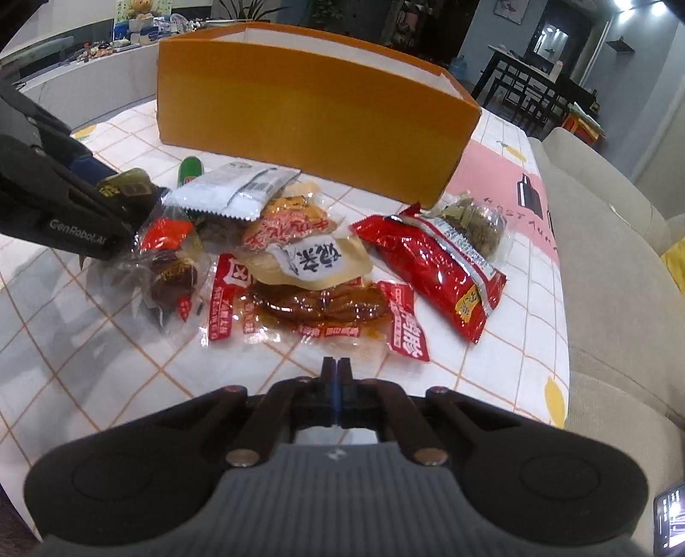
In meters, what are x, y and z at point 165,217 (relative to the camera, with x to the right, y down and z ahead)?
(-0.095, -0.040, 0.156)

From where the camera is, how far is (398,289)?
212 millimetres

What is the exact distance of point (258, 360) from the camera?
0.168 m

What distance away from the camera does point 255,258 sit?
180mm

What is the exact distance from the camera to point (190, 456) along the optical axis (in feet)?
0.174

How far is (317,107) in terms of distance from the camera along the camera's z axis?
9.46 inches

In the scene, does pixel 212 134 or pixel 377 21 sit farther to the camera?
pixel 377 21

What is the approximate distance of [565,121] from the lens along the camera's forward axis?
1.934 metres

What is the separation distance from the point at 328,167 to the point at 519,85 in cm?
405.0

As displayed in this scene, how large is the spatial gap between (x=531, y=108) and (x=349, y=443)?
4.196m

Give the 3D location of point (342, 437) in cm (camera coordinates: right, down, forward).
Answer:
(0.2, 7.4, 15.1)

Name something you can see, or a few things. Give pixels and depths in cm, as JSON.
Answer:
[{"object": "red braised-meat packet", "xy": [317, 309], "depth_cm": 18.3}, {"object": "red bag", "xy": [433, 269], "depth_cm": 21.8}]

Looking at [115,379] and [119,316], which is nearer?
[115,379]

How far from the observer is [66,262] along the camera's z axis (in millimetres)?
168

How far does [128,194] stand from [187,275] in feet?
0.193

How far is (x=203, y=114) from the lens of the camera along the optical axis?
0.252 metres

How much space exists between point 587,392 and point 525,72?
11.258 feet

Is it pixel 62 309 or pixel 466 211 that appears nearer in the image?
pixel 62 309
